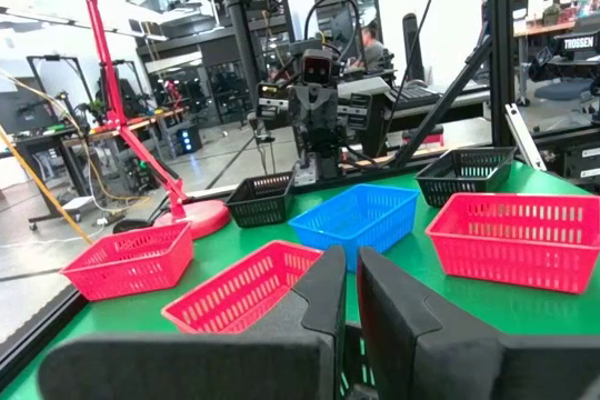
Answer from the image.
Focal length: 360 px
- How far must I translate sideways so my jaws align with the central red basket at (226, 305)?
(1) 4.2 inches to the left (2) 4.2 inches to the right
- (1) 4.2 inches to the left
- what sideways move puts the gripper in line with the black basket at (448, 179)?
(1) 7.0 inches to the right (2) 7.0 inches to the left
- (1) 7.0 inches to the right
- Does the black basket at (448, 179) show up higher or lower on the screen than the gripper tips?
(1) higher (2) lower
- (1) higher
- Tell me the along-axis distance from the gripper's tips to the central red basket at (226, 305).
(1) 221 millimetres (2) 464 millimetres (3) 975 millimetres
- (1) 221 millimetres
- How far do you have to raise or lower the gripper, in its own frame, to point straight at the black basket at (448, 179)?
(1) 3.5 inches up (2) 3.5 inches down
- (2) 3.5 inches down
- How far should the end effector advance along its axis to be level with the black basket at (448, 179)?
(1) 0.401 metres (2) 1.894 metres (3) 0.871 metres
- (1) 0.401 metres
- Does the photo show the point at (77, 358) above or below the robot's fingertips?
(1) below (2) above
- (1) below
